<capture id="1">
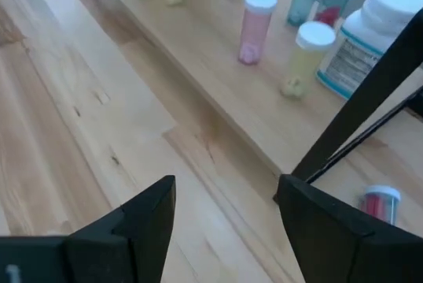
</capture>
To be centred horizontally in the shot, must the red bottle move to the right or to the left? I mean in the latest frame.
Left
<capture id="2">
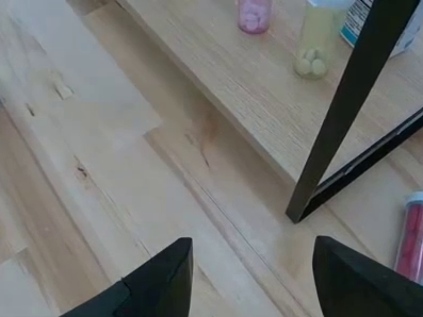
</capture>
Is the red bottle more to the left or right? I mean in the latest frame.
Right
